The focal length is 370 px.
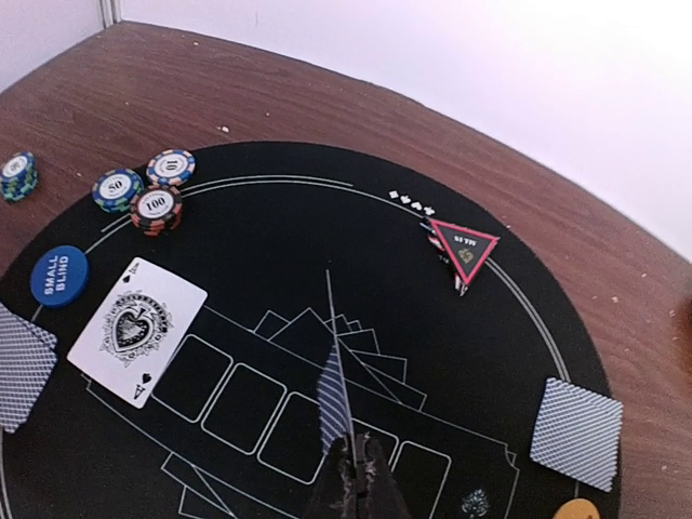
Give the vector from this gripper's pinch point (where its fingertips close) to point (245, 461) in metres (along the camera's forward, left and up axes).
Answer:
(0.078, 0.058, -0.055)

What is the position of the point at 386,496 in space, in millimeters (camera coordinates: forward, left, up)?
(62, -7, -48)

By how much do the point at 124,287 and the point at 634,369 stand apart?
417mm

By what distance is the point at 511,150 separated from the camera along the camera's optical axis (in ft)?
1.305

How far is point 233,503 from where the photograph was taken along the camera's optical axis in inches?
6.11

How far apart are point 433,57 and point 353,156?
170mm

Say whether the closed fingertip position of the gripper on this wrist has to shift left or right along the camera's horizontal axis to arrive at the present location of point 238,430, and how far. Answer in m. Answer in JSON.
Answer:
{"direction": "left", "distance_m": 0.063}

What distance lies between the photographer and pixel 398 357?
223mm

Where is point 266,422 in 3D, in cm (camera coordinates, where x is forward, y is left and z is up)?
(18.5, 4.7, -9.1)

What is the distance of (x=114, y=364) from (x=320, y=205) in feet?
0.608

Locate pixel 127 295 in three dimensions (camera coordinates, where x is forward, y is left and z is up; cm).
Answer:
(20.5, 14.4, -2.5)

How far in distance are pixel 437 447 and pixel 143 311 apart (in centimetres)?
19.7

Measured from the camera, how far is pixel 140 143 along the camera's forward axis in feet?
0.938

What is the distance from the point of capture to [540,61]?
319mm

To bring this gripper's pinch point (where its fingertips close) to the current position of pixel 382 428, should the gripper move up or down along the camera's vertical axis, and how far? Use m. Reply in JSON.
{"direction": "down", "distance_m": 0.044}

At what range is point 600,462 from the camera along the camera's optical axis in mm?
197

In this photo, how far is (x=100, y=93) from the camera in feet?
1.049

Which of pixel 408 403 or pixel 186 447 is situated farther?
pixel 408 403

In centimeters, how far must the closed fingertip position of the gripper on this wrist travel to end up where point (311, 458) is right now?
10.5

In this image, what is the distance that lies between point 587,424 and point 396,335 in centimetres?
16.4

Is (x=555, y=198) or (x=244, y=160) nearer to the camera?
(x=244, y=160)

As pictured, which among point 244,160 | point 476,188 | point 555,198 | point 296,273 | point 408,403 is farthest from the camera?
point 555,198

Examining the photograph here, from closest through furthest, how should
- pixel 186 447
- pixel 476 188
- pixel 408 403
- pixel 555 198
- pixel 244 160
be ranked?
pixel 186 447
pixel 408 403
pixel 244 160
pixel 476 188
pixel 555 198

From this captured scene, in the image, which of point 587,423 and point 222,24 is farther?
point 222,24

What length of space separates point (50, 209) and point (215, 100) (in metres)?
0.197

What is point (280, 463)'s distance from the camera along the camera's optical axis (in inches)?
6.82

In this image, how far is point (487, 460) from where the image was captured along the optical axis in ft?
0.633
